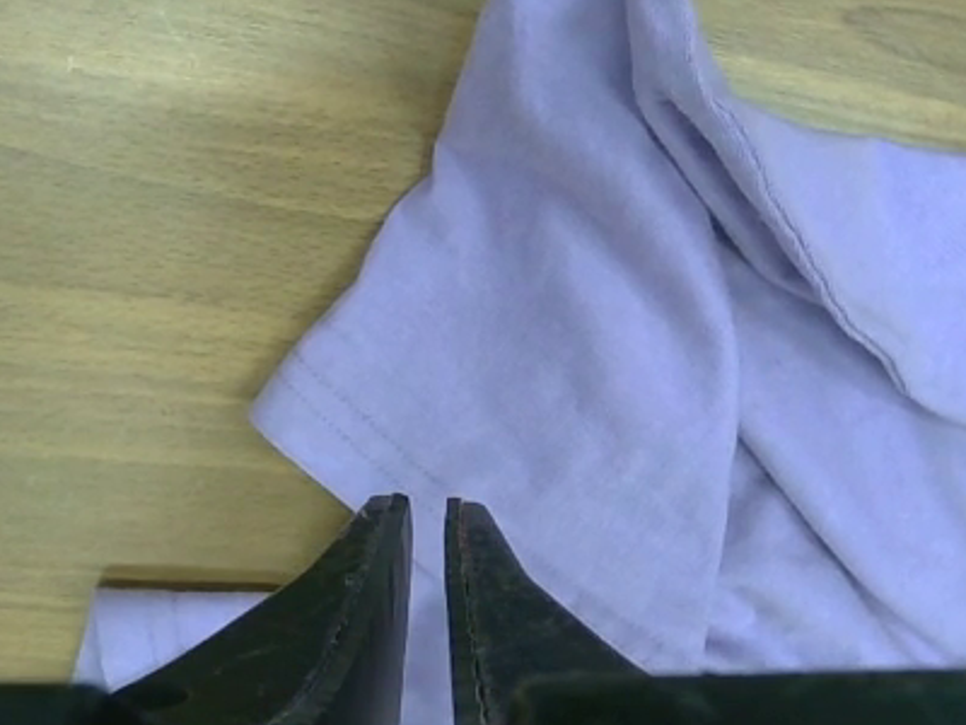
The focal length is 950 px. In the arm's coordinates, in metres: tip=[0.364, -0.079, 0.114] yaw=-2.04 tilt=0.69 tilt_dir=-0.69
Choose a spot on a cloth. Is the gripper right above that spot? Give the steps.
Cloth: at (798, 397)
Spot straight below the gripper: (375, 398)
Offset right in the picture ≈ 0.116 m
Offset up in the picture ≈ -0.005 m
Picture right, in the arm's axes = (cos(yaw), sin(yaw)) = (cos(-2.04), sin(-2.04)) = (-0.452, -0.892)
Picture up, in the arm's axes = (-sin(yaw), cos(yaw)) = (0.892, -0.452)
Move = offset right × picture right + offset up × picture up = 0.116 × (-0.452, -0.892) + (-0.005) × (0.892, -0.452) = (-0.057, -0.101) m
New position = tip + move = (0.364, -0.079) + (-0.057, -0.101) = (0.307, -0.180) m
Length of the move = √((-0.057)² + (-0.101)²) = 0.116 m
Lined up (within 0.02 m)? 0.116 ≥ 0.02, so no
